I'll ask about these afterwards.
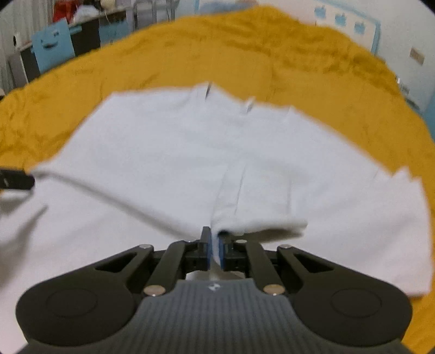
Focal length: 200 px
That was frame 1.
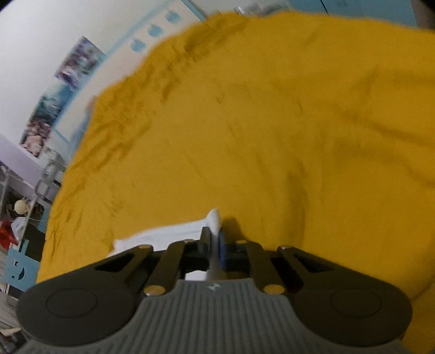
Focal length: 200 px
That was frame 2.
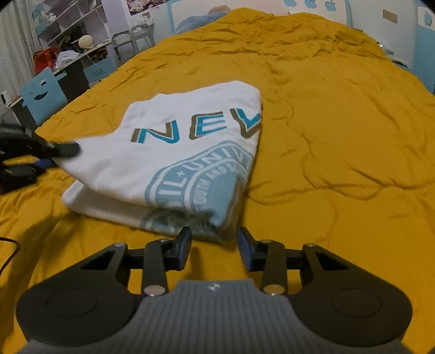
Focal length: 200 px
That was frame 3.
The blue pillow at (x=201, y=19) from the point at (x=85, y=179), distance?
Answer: 141.9 centimeters
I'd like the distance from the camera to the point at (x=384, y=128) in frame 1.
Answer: 35.9 centimeters
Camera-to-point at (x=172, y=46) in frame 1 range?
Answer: 72.5 centimeters
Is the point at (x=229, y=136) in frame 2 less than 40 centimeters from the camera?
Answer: yes
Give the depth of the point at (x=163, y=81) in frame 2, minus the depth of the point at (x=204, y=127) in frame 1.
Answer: 42.8 centimeters
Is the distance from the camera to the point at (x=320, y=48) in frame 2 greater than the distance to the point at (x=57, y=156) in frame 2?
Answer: no
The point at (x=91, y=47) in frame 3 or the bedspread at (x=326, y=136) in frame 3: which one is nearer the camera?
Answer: the bedspread at (x=326, y=136) in frame 3
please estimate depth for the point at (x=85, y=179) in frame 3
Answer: 18.5 centimeters
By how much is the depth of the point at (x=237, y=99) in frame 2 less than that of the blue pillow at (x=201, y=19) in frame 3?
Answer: 75.0 centimeters
